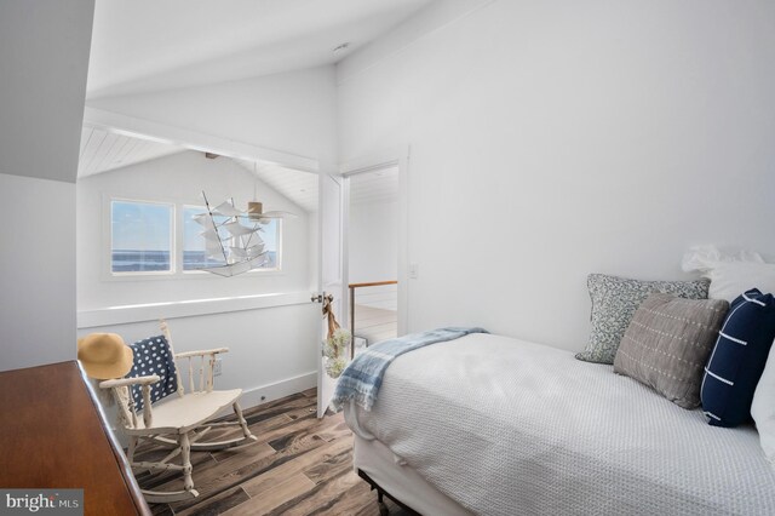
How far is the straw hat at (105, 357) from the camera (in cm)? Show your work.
Opposite edges: (77, 356), (133, 356)
Physical size ≈ 30.8 cm
Size in the image = 133 − 77 = 56 px
Focal length ≈ 350 px
Depth = focal length × physical size / size in the image = 350 × 30.8 / 56 = 192.5 cm
